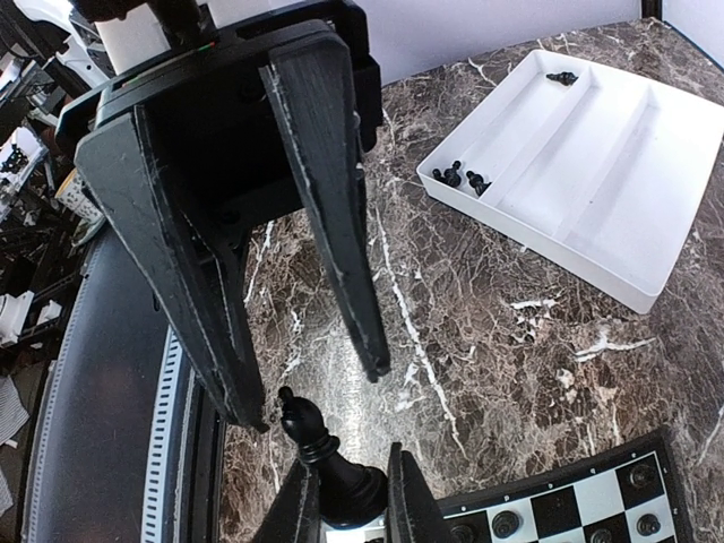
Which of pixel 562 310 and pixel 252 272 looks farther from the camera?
pixel 252 272

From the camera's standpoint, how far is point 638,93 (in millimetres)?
342

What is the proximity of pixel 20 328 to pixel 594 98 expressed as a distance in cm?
124.6

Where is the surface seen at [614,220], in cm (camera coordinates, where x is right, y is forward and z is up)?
(24.4, 30.1, 4.8)

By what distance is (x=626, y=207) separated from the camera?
30.1cm

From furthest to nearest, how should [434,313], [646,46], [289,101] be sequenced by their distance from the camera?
1. [646,46]
2. [434,313]
3. [289,101]

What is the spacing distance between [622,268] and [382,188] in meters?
0.278

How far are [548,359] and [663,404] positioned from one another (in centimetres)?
10.4

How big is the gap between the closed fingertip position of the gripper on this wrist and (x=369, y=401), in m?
0.241

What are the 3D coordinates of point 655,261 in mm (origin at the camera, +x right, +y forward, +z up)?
(263, 265, 9)

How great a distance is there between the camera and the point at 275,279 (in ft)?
1.478

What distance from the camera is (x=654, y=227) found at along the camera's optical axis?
0.913 feet

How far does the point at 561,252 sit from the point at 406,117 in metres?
0.307

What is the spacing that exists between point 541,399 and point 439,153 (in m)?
0.267

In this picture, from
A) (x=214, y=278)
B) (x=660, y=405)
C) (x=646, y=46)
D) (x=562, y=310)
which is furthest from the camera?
(x=646, y=46)

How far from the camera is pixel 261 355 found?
15.79 inches

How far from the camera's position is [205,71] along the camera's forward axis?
8.0cm

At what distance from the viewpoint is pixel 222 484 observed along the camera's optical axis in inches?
13.33

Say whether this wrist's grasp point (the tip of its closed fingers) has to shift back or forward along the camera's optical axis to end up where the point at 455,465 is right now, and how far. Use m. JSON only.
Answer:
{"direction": "forward", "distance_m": 0.173}

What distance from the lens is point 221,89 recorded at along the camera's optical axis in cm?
8.5

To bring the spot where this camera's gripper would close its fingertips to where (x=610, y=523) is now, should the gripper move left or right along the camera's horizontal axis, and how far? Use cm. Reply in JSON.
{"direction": "right", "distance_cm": 17.2}

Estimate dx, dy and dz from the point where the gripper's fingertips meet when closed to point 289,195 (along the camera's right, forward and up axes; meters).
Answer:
(-0.022, 0.037, 0.078)

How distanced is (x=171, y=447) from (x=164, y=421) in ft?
0.123

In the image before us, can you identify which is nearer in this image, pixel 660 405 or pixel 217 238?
pixel 217 238

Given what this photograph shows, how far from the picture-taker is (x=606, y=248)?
0.963 feet

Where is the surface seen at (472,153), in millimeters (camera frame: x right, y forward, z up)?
(136, 409, 134)
